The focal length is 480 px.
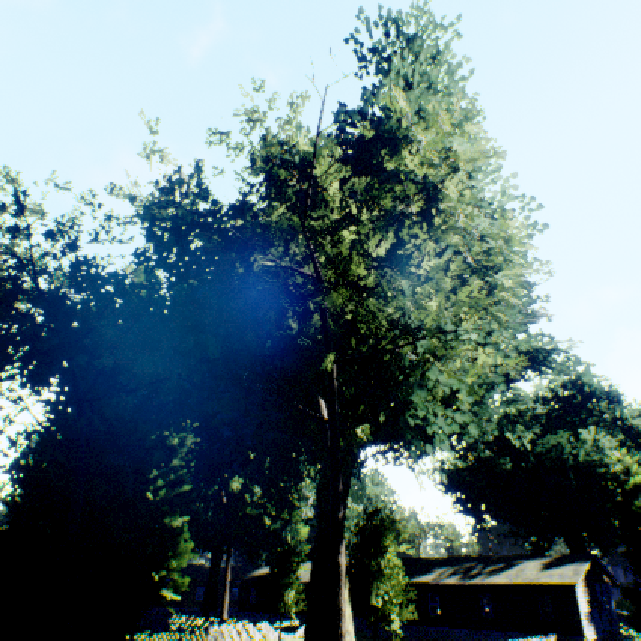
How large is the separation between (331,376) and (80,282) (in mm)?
12031

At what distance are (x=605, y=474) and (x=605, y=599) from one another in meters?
11.9

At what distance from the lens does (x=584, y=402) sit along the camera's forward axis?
60.9 meters

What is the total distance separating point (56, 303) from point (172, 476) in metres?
37.9

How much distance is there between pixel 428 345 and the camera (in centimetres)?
2042

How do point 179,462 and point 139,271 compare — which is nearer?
point 139,271

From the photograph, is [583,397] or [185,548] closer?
[185,548]

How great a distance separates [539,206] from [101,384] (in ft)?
103

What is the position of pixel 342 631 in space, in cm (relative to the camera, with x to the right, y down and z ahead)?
(72, 937, 1555)

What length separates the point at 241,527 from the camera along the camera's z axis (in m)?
63.6

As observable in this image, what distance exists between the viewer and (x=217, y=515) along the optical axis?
6297 cm

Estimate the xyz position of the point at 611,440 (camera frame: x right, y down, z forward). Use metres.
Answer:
(33.45, 13.49, 54.71)

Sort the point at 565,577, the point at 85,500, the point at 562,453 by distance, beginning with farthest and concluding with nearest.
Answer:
the point at 562,453, the point at 565,577, the point at 85,500

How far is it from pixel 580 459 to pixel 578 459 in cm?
67

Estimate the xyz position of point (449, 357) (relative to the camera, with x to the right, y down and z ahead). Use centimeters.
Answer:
(473, 127, 1750)

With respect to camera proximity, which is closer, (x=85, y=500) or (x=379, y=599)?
(x=379, y=599)

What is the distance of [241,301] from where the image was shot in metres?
18.8

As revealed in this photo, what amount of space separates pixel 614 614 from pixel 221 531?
138ft

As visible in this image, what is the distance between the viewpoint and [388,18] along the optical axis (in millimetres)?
27156

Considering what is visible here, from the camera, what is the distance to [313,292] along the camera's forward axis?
51.2ft

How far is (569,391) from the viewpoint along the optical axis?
63.4 m

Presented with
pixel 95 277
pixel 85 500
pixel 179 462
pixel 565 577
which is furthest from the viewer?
pixel 179 462

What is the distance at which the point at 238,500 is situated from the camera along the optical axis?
203ft
